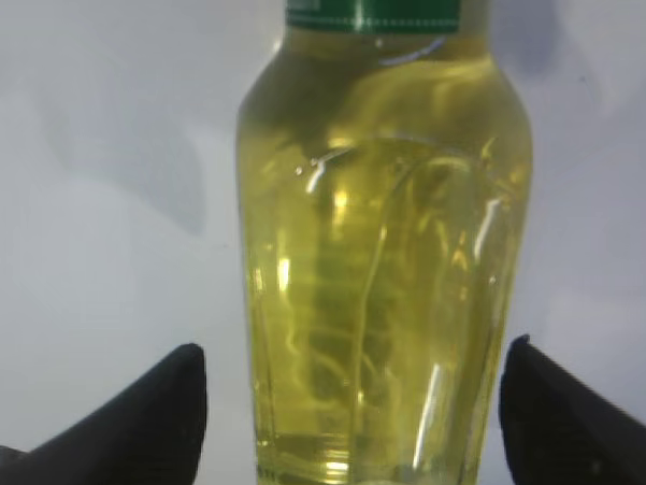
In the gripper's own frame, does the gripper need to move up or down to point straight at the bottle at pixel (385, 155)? Up.
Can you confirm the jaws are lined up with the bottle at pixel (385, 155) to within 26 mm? Nope.
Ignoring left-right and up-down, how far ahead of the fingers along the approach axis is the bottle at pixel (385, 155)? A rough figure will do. 0.04 m.
